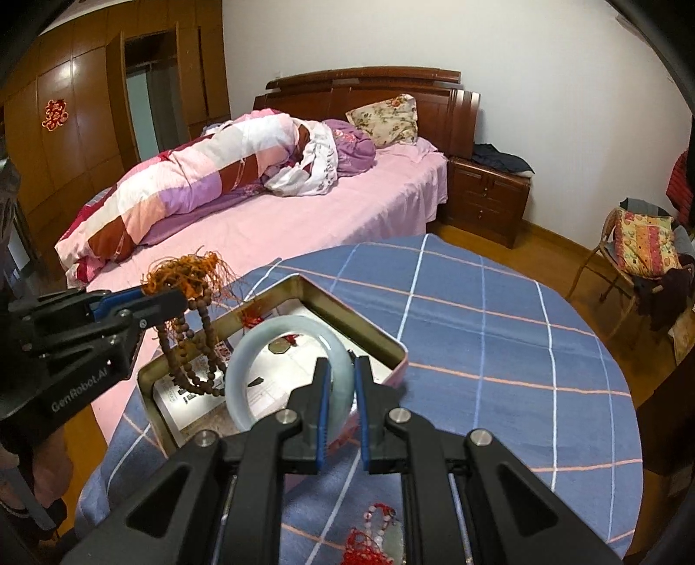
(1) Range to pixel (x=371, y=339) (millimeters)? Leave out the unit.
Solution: 242
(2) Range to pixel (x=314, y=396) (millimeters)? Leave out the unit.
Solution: 91
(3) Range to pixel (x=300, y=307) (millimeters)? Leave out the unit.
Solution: 300
